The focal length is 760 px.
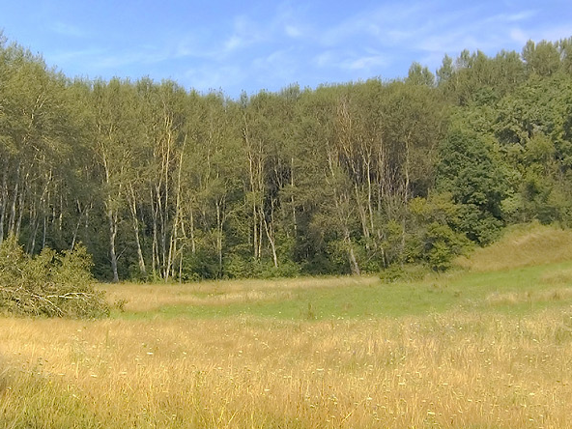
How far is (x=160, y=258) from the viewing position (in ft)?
214

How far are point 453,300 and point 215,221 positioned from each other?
123 feet

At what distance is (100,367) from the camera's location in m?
10.3

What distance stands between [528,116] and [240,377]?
7839 centimetres

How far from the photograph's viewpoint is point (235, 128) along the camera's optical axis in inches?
2599

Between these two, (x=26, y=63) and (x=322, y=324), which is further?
(x=26, y=63)

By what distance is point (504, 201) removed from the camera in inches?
2795

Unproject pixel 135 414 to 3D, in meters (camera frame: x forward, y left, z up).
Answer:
(7.03, 1.41, -1.85)

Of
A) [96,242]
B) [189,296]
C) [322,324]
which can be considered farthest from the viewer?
[96,242]

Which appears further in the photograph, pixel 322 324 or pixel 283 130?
pixel 283 130

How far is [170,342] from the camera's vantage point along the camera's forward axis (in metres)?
17.2

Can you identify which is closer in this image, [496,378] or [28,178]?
[496,378]

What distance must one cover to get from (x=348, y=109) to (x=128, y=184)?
20.6m

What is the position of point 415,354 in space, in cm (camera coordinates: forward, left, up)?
(1416, -226, -248)

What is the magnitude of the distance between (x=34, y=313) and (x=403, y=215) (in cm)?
4361

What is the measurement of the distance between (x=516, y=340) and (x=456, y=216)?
51.1 meters

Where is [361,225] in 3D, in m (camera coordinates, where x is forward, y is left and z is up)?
(65.39, -6.11, -0.85)

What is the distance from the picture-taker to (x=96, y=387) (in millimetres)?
8030

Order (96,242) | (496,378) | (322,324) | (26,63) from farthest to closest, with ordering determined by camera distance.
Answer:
(96,242), (26,63), (322,324), (496,378)

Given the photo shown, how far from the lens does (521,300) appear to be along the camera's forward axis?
30.2 metres

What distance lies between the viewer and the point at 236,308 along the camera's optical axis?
35.6m

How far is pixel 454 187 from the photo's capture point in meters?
69.1

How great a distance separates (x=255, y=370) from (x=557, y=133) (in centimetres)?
7609
